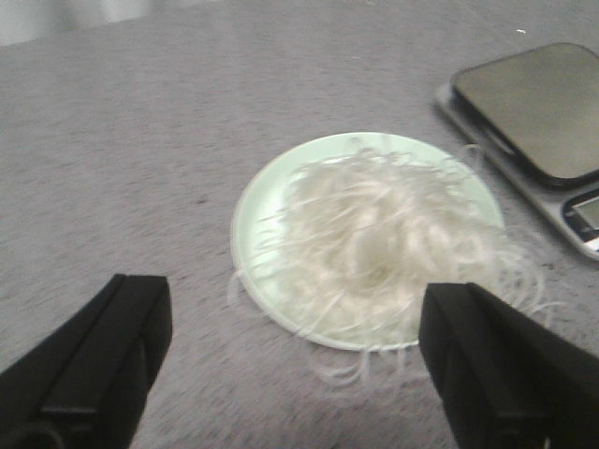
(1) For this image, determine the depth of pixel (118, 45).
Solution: 21.6 in
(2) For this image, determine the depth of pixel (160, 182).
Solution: 15.3 in
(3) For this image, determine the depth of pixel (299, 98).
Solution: 17.9 in
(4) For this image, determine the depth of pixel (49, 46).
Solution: 21.9 in
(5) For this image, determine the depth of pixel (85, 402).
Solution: 2.7 in
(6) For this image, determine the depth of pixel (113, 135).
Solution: 17.1 in
